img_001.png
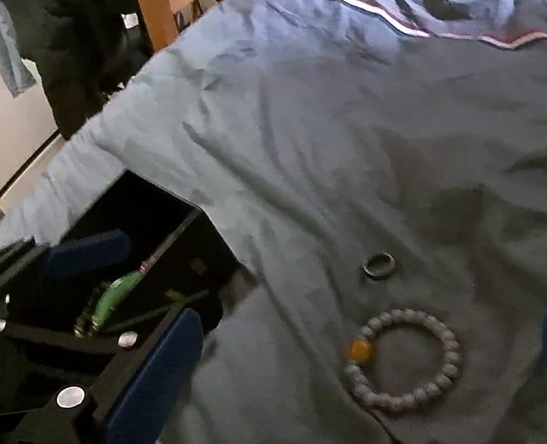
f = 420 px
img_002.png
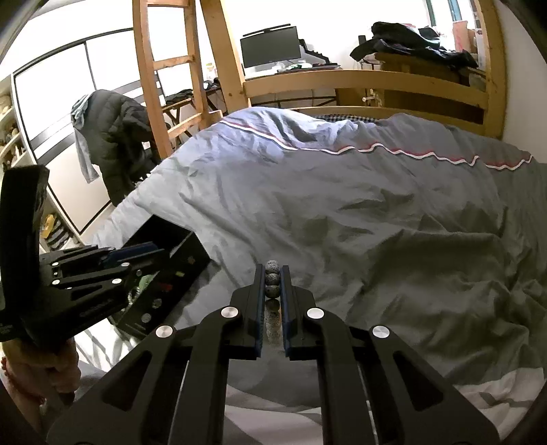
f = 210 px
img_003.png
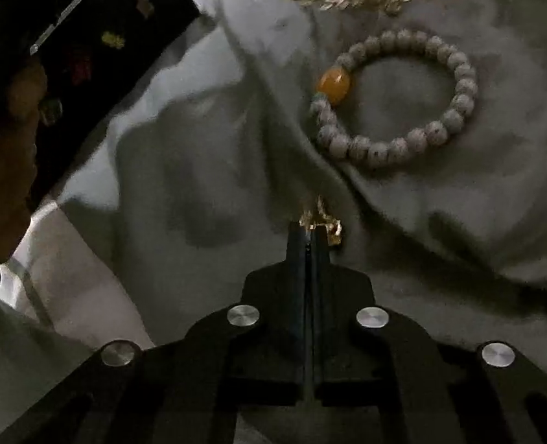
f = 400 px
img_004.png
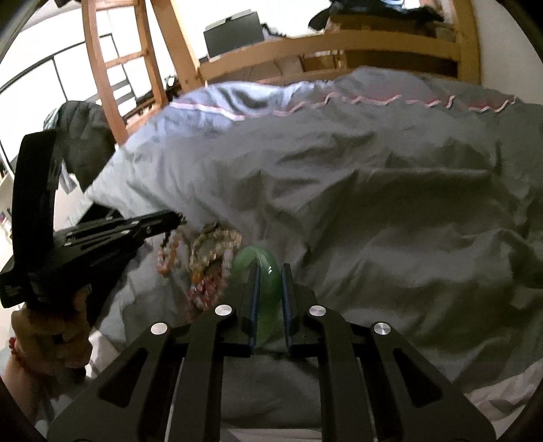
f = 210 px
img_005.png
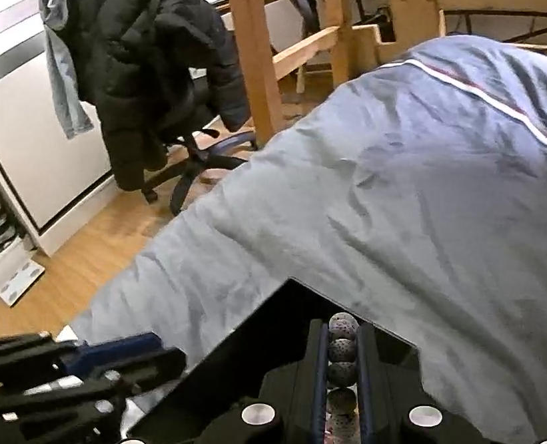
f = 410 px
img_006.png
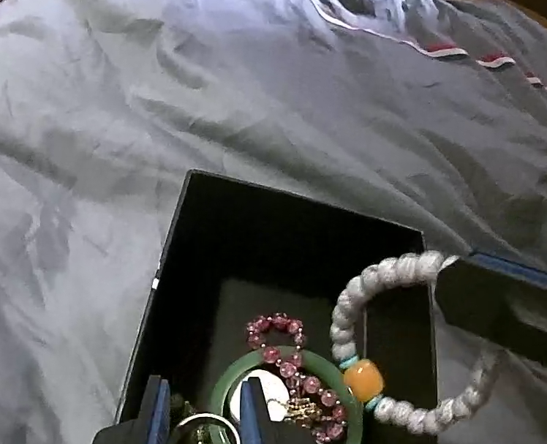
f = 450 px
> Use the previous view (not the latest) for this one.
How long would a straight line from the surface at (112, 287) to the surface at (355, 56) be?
Approximately 695 mm.
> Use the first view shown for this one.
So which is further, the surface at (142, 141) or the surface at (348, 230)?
The surface at (142, 141), by depth.
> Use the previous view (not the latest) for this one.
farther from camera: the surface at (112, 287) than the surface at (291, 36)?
no
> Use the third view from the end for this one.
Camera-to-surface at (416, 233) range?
That's 151 mm.
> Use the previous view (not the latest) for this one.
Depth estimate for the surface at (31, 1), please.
It's about 1534 mm away.
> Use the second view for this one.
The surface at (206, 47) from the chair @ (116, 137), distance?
approx 1447 mm
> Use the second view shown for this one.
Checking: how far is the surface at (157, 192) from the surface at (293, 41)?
About 1679 mm apart.
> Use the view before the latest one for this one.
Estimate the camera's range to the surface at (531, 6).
Depth: 546 mm.
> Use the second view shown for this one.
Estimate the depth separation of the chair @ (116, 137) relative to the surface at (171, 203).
Estimated 569 mm.
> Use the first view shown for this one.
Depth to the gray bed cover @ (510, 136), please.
It's about 272 mm away.
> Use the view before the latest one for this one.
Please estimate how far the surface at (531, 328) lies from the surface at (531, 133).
It comes to 268 mm.
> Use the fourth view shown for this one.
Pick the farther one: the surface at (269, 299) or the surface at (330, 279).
That would be the surface at (330, 279).
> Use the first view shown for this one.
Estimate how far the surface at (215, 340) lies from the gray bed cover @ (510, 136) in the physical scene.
The distance is about 262 mm.
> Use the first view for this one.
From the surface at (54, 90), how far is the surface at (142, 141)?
About 1136 mm.
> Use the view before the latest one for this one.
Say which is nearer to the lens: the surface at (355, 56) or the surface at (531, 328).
The surface at (531, 328) is closest.
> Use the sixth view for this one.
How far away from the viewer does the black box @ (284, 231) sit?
The camera is 222 mm from the black box @ (284, 231).
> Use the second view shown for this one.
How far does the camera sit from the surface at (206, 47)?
1561 mm or so.
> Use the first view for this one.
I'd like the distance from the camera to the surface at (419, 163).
Close to 291 mm.
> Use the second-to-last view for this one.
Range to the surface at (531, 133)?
408 mm or so.
